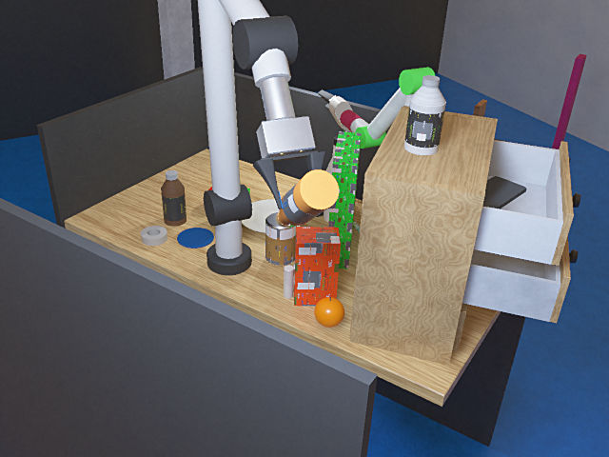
> Seen from the camera, which is farther off, the bottle at <425, 118> or the box at <346, 190>?
The box
> Is the coaster at <195, 237> out past 300 centimetres from the camera?
Nope
> how far is it the coaster at <195, 237> to the box at <346, 190>
A rough figure will do. Don't use digits.
Forty-three centimetres
> Determine the distance from the bottle at <425, 118> to the surface at <508, 279>. A rough figure will do. Don't use digits.
Thirty-two centimetres
> What is the depth value of the surface at <190, 169>? A rough figure will do. Don't use digits.
One hundred ninety-one centimetres
